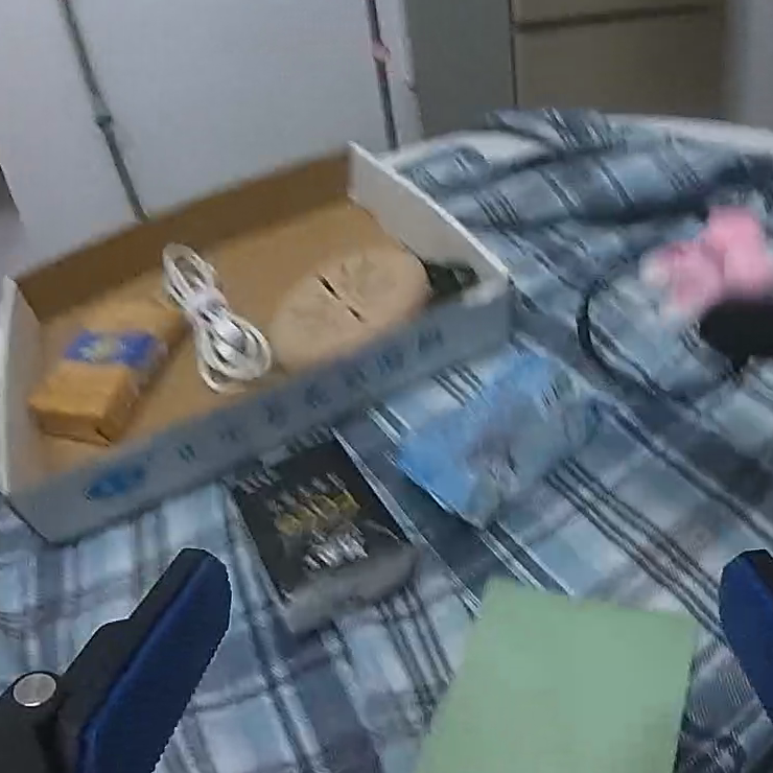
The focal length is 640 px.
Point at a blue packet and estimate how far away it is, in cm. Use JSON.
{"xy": [477, 454], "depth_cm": 22.3}
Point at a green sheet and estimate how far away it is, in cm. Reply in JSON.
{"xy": [554, 738], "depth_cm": 16.1}
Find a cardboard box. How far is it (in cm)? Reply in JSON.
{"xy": [263, 233], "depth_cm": 39.6}
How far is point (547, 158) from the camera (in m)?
0.410
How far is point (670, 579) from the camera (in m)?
0.212
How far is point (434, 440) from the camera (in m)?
0.231
